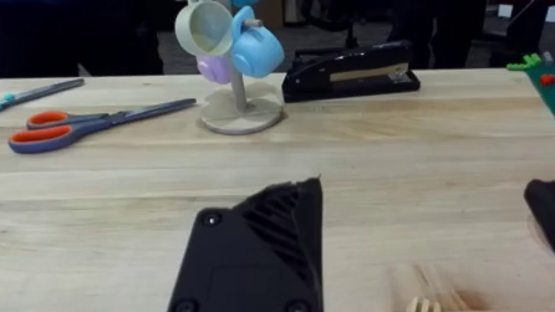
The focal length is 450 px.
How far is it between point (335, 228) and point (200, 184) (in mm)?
148

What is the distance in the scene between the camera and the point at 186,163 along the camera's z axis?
1.630 ft

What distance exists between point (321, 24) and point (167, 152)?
175.5 centimetres

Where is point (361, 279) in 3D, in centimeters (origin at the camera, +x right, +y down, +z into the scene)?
(6.7, 9.8, 35.5)

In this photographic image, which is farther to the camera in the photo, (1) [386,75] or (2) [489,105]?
(1) [386,75]

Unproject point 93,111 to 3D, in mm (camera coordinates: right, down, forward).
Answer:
(-233, -57, 605)

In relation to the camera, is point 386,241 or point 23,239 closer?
point 386,241

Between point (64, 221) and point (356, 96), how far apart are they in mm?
364

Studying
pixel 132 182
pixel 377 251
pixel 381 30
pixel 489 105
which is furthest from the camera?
pixel 381 30

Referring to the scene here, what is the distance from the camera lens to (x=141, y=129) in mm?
559

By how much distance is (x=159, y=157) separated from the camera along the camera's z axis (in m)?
0.511

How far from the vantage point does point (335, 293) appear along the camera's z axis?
1.133 ft

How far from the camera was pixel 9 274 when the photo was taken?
392 mm

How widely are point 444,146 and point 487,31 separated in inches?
53.62

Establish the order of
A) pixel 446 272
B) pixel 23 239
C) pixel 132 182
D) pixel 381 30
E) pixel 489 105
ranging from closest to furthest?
pixel 446 272 < pixel 23 239 < pixel 132 182 < pixel 489 105 < pixel 381 30

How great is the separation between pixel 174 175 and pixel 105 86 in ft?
0.823

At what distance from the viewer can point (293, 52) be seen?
260.9 cm

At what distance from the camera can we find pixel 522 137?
1.616 ft

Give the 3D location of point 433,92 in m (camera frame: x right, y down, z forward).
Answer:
(0.208, -0.085, 0.588)

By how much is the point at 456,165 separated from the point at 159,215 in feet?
0.985

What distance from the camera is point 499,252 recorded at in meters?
0.363

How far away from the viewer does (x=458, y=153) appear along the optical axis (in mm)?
476

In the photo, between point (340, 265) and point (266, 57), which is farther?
point (266, 57)
